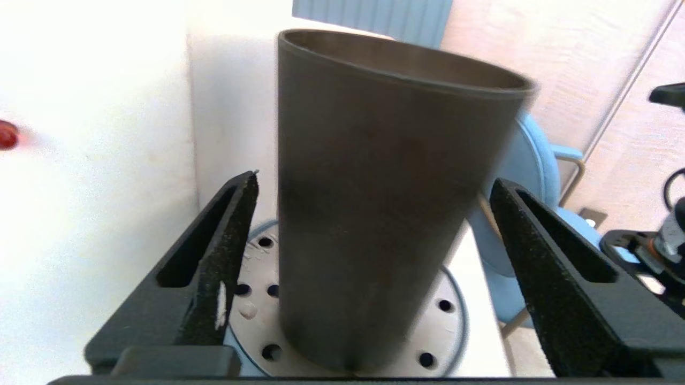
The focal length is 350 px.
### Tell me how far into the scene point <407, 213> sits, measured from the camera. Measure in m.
Depth: 0.104 m.

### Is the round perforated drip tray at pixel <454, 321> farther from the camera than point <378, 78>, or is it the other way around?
The round perforated drip tray at pixel <454, 321> sits farther back.

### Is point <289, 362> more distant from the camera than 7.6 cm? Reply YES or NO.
YES.

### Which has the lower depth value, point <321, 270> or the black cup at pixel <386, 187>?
The black cup at pixel <386, 187> sits closer.

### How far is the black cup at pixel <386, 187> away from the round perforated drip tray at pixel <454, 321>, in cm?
roughly 10.7 cm

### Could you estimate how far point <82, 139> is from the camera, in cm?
Estimated at 9.7 cm.

